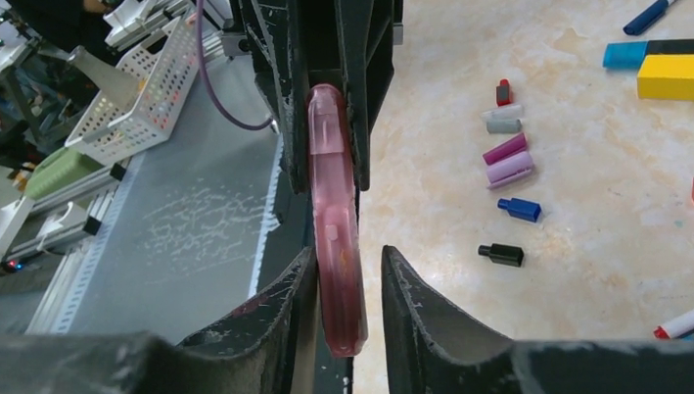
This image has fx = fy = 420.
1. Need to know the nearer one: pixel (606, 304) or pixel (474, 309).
Pixel (606, 304).
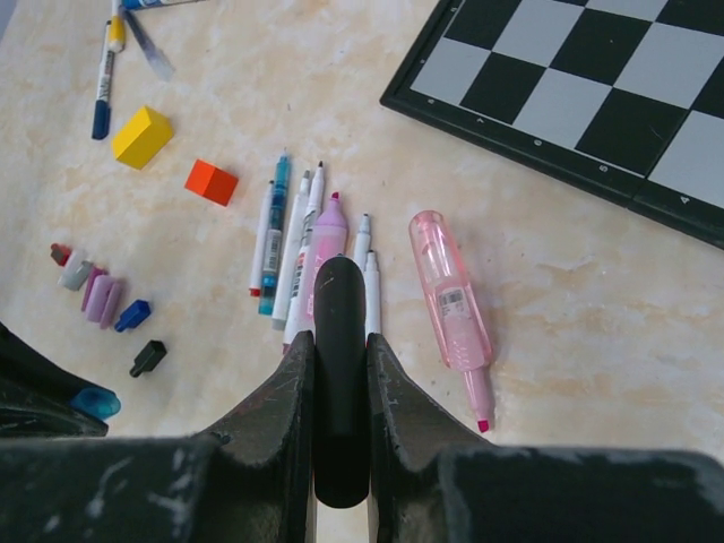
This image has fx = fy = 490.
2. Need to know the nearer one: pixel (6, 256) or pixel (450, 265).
Pixel (450, 265).
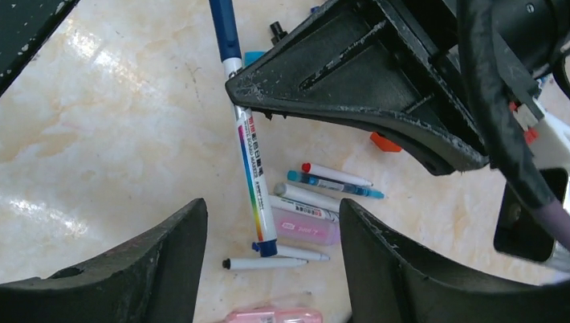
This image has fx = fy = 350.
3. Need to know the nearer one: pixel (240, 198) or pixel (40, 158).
Pixel (40, 158).
